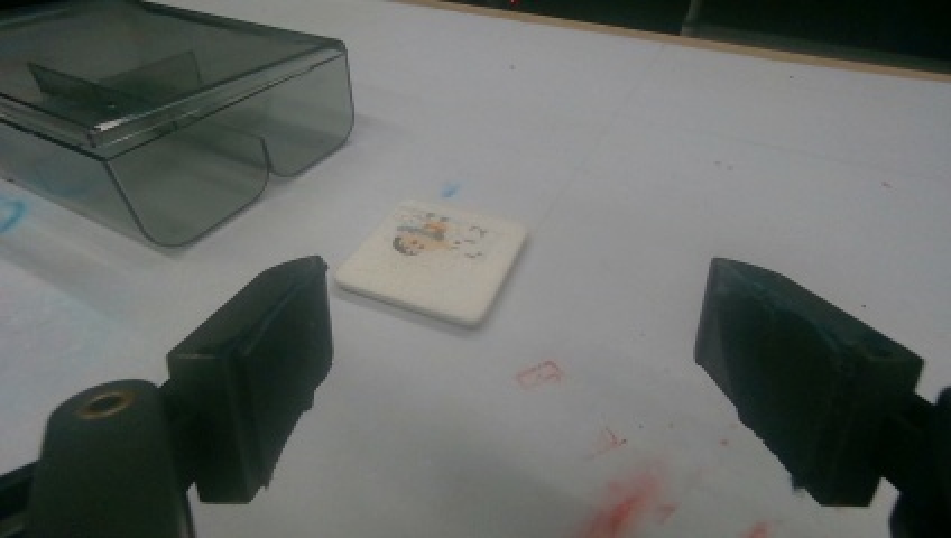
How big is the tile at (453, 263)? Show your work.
True size ≈ 5.7 cm
Endpoints: (371, 236), (505, 280)
Apparent size = √((505 - 371)² + (280 - 236)²) = 141 px
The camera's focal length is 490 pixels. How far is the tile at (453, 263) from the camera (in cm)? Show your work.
Depth = focal length · true size / apparent size = 490 · 5.7 / 141 = 19.8 cm
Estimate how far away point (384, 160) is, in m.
0.24
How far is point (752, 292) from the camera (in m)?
0.08
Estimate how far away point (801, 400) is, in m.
0.07
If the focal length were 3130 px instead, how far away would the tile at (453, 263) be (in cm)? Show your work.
Depth = focal length · true size / apparent size = 3130 · 5.7 / 141 = 126.5 cm
